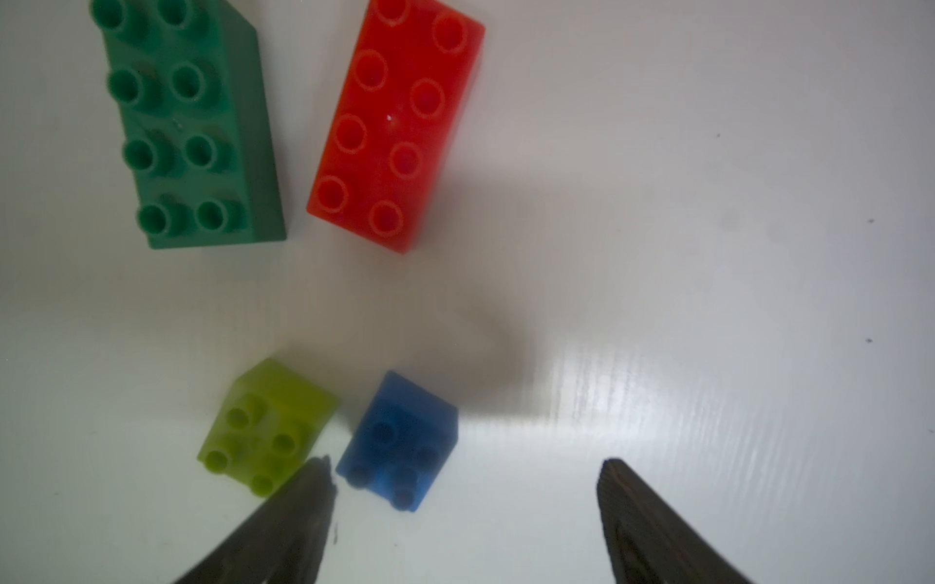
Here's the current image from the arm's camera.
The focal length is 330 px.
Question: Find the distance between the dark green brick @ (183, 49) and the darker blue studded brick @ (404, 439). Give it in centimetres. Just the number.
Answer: 12.4

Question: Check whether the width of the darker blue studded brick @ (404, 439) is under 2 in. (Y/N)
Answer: Y

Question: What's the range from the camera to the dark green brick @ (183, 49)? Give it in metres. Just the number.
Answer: 0.091

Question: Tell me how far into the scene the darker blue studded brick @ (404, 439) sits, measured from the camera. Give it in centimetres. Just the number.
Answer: 10.7

